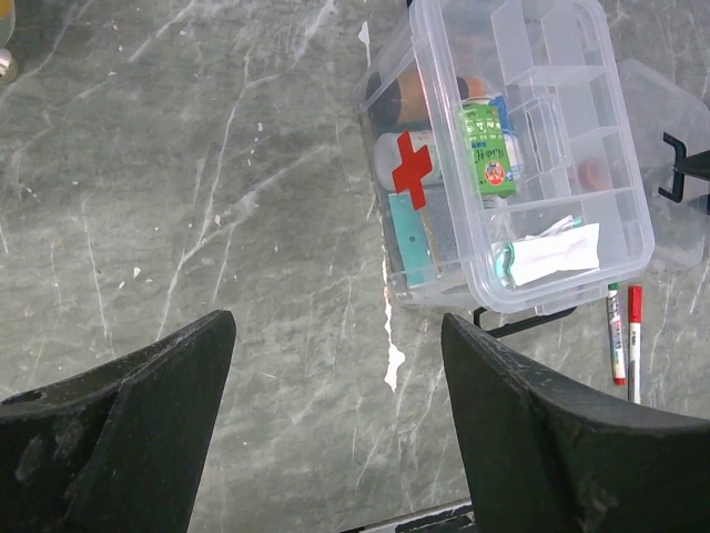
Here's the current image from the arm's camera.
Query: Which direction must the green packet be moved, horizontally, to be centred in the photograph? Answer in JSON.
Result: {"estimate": "left"}
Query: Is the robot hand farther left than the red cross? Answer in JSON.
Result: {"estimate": true}
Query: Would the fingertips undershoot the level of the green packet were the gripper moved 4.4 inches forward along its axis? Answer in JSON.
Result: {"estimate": true}
